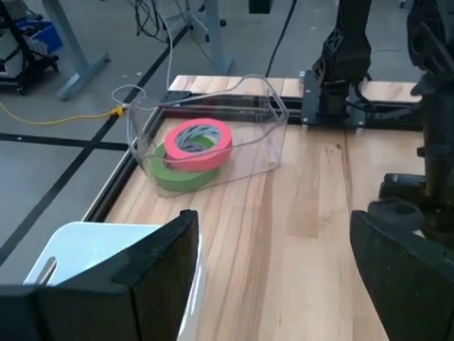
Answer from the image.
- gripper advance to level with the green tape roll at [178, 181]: 38.2 centimetres
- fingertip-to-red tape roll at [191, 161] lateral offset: Left: 10.8 centimetres
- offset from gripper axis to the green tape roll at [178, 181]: Left: 13.1 centimetres; down: 13.3 centimetres
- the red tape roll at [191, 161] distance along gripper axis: 38.8 centimetres
